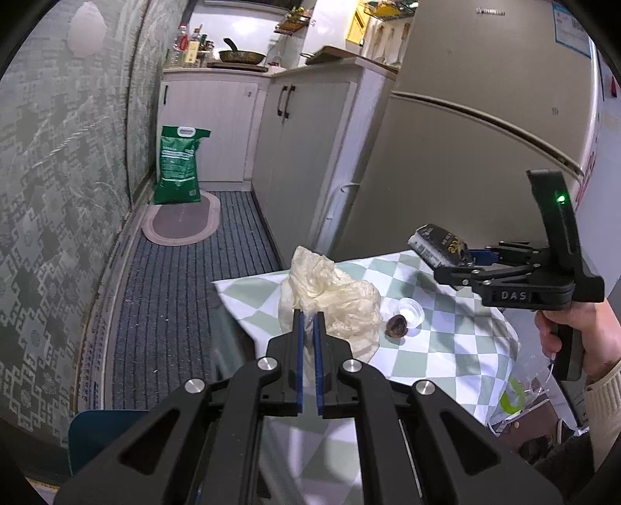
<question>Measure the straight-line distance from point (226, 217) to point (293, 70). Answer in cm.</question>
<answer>74.9 cm</answer>
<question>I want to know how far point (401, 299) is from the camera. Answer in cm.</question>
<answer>22.9 cm</answer>
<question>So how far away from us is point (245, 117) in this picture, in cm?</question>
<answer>109.8 cm</answer>
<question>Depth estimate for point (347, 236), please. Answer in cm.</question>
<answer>60.5 cm</answer>
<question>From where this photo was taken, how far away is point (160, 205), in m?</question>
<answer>1.061 m</answer>
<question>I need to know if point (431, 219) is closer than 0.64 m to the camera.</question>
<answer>Yes</answer>
